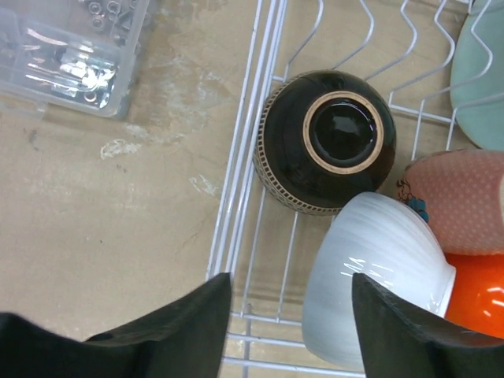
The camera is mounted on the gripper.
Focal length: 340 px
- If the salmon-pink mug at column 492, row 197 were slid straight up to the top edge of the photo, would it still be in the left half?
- no
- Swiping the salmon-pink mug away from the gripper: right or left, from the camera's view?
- right
